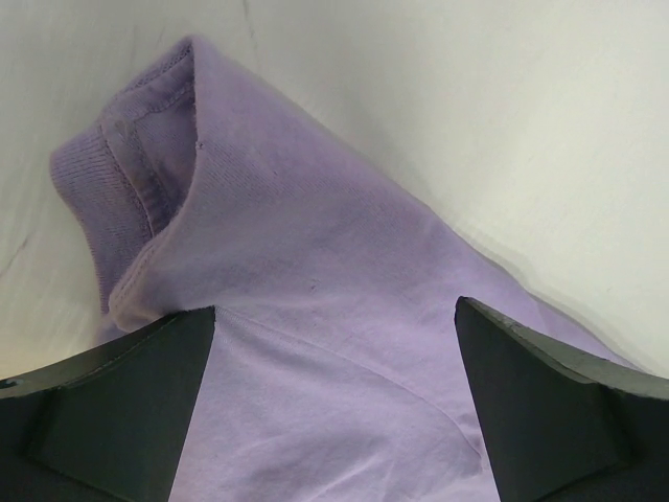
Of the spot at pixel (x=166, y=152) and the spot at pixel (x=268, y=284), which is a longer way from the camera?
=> the spot at pixel (x=268, y=284)
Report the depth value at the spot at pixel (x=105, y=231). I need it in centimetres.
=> 12.6 centimetres
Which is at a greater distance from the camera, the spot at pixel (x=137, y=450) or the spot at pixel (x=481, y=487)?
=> the spot at pixel (x=481, y=487)
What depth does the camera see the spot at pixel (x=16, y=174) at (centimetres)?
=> 11.7 centimetres
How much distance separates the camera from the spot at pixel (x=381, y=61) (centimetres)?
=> 12.9 centimetres
